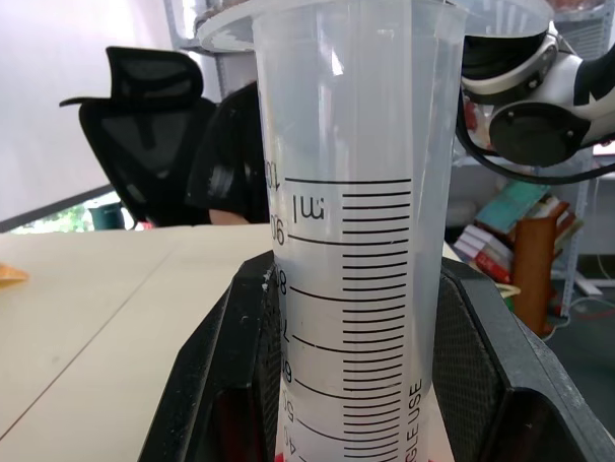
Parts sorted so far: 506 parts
i need the depth for the syringe near (352, 234)
Use cm.

7.0

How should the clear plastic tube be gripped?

Gently, by its sides, without squeezing hard

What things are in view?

Marked plastic tube, gripper fingers, table, chair, person, robot arm, shelves

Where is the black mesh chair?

It is next to the far side of the pale table.

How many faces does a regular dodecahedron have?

Twelve faces

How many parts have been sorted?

506 parts have been sorted so far.

How do pixel (387, 346) and pixel (570, 147) compare, which is closer to the camera?

pixel (387, 346)

Say which is nearer to the lens: pixel (275, 418) or pixel (545, 114).

pixel (275, 418)

